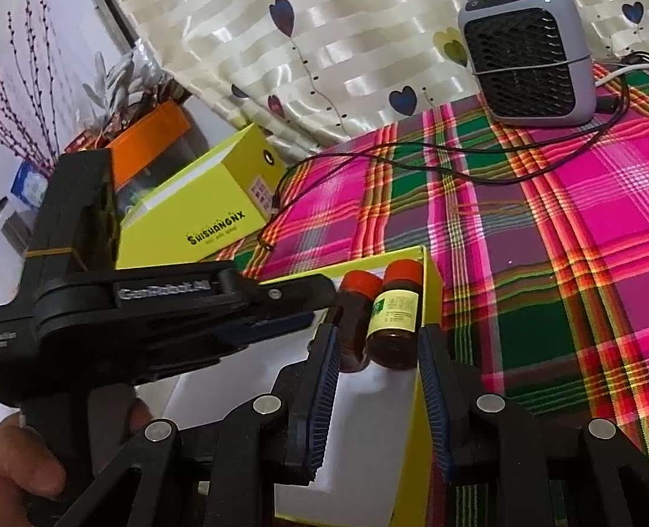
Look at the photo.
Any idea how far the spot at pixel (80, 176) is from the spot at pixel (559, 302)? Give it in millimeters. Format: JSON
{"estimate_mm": 245}

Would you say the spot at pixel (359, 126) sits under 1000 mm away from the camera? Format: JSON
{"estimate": true}

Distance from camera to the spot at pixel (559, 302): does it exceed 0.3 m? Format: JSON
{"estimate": false}

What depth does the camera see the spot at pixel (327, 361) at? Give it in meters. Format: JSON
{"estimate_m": 0.102}

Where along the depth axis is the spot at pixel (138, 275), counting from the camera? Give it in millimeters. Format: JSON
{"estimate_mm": 118}

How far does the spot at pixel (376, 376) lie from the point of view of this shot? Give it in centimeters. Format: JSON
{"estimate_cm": 19.4}

